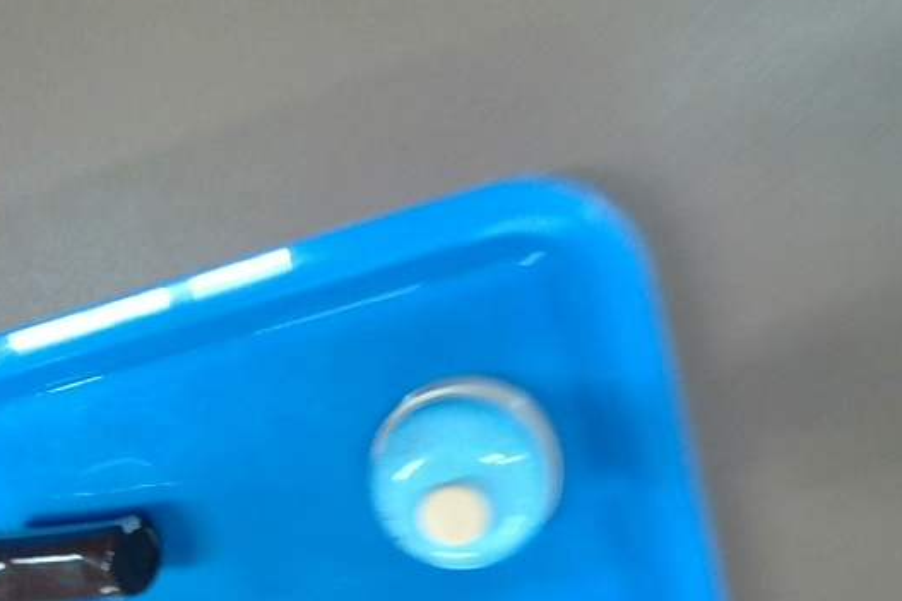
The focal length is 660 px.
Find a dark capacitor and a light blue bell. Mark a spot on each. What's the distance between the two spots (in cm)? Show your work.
Dark capacitor: at (62, 562), depth: about 24.0 cm
Light blue bell: at (464, 475), depth: about 20.4 cm
Gap across the image: about 15.4 cm
Depth gap = 24.0 - 20.4 = 3.6 cm
Straight-line distance = sqrt(gap across the image^2 + depth gap^2) = sqrt(15.4^2 + 3.6^2) = 15.8 cm
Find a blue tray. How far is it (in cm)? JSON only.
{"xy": [310, 333], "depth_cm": 23.4}
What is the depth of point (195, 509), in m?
0.258
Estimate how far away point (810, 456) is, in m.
0.232
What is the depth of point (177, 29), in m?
0.212
